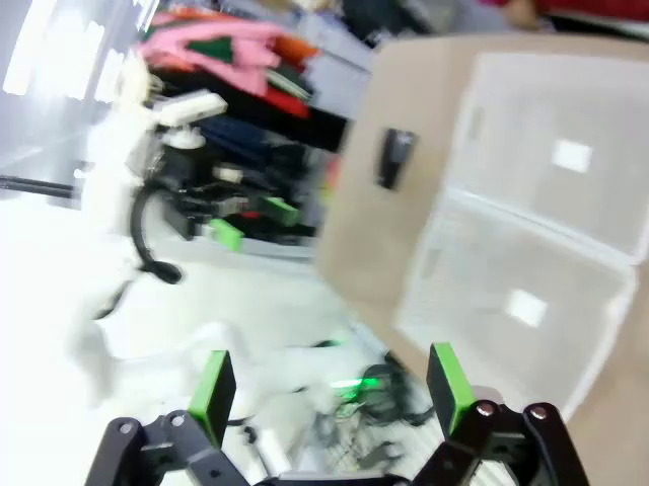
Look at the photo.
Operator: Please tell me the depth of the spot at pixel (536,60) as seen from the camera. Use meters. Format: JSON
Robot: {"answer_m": 0.366}
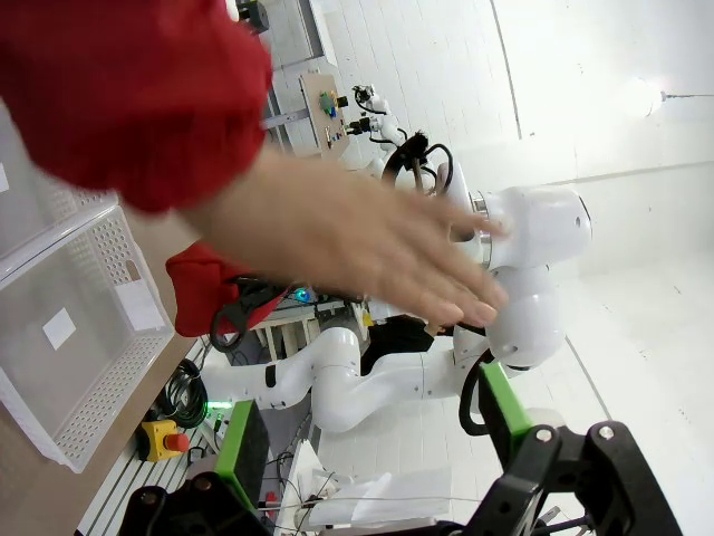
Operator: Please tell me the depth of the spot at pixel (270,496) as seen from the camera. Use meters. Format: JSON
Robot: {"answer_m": 1.041}
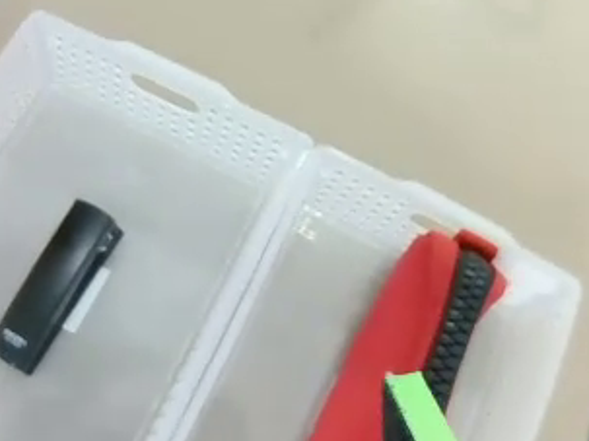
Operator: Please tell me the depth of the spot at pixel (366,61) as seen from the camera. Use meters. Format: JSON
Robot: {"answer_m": 0.578}
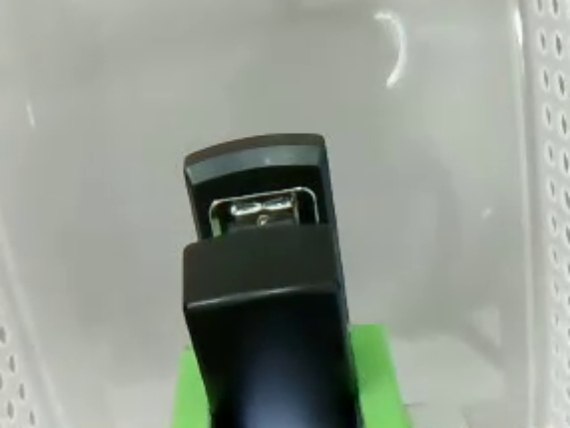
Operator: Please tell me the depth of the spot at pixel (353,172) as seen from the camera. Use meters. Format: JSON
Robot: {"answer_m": 0.233}
